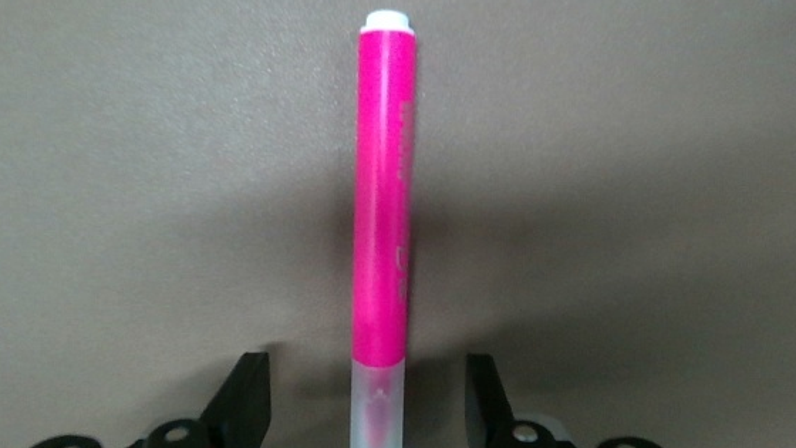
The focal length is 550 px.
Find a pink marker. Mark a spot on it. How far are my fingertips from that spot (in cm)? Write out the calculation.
Where the fingertips would meet: pixel (366, 382), depth: about 16.4 cm
Pink marker: pixel (385, 39), depth: about 13.9 cm
Forward = object depth - fingertip depth = 13.9 - 16.4 = -2.5 cm
Right of the fingertips: about 0.7 cm
Down from the fingertips: about -9.6 cm
Straight-line distance = sqrt(forward^2 + right^2 + down^2) = sqrt((-2.5)^2 + 0.7^2 + (-9.6)^2) = 9.9 cm
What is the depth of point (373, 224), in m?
0.14
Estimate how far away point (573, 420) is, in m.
0.16
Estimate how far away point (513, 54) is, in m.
0.15
